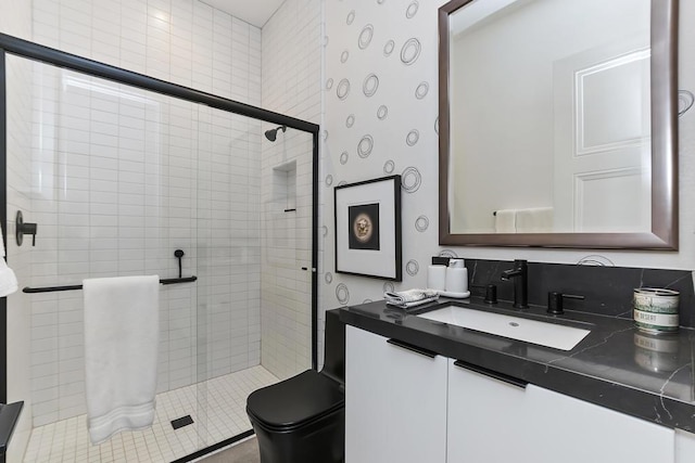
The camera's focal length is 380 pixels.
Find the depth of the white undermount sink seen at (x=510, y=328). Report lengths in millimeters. About 982 mm
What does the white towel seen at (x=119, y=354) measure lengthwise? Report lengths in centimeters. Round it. About 54 cm
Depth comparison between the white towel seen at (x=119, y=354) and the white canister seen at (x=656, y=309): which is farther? The white towel
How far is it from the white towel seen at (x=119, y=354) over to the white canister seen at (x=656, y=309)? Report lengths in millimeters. About 1568 mm
